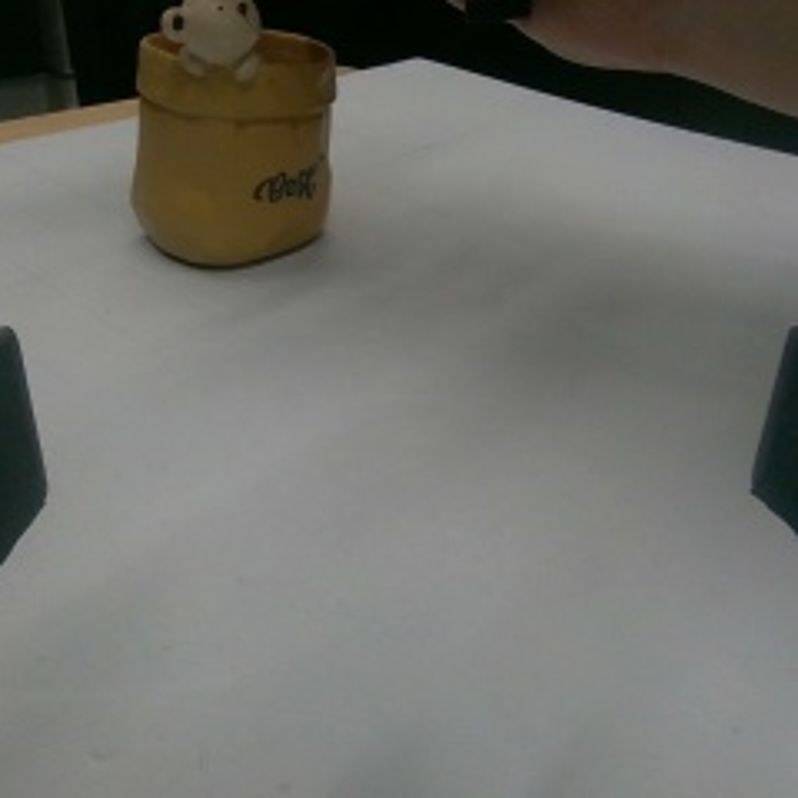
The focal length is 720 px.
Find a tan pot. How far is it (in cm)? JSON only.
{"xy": [231, 174], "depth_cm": 27.2}
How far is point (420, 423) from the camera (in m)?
0.225
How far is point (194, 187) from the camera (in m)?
0.275
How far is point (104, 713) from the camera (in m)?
0.140
